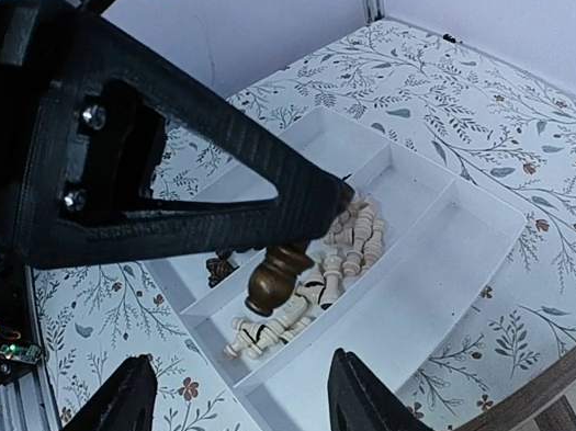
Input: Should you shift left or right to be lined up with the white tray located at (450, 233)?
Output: right
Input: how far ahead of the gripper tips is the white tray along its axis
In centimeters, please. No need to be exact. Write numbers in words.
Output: nineteen centimetres
